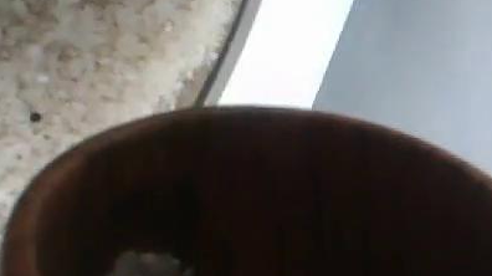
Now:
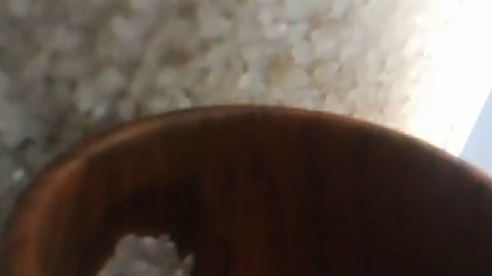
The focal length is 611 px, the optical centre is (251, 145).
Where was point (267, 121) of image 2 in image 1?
moved
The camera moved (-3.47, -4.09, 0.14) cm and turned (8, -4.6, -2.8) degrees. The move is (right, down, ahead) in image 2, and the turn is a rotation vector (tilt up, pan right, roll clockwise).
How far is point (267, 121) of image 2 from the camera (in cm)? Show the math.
In image 1: it moved, so can't triangulate
Depth by eye: about 10.9 cm
